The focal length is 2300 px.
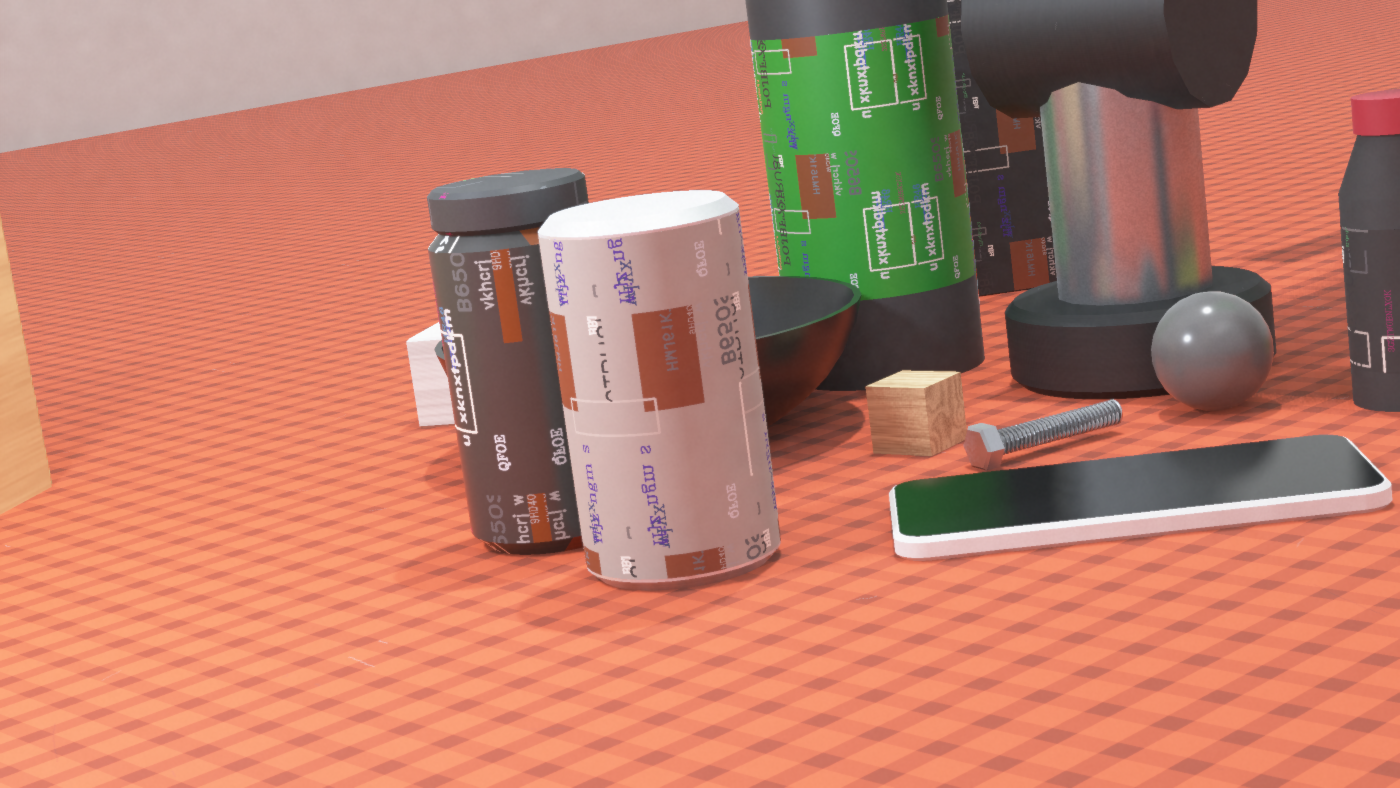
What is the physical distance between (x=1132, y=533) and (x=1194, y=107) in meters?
0.251

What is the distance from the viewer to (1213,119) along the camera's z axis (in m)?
1.831

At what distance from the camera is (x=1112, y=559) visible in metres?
0.717

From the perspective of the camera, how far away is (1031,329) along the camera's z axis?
94.4 cm

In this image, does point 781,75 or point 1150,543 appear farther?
point 781,75

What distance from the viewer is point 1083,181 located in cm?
93.4

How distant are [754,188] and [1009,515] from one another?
104.8 cm

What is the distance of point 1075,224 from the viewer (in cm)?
94.2

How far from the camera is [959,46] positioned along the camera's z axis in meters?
1.168

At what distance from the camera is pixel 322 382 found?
1.198m

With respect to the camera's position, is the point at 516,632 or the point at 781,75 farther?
the point at 781,75

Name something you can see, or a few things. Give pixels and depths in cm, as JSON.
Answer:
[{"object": "phone", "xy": [1134, 497], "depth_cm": 75.3}, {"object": "jar", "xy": [505, 355], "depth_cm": 79.0}]

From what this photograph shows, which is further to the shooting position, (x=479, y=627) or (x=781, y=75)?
(x=781, y=75)

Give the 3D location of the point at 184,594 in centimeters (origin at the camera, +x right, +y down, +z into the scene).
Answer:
(-18.4, 7.1, 82.0)

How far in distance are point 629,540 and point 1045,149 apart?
1.004 ft

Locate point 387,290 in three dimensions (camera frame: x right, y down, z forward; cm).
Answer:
(-20.3, -6.7, 149.6)

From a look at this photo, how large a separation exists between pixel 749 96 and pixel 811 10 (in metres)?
1.680

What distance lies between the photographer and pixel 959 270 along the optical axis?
101.0cm
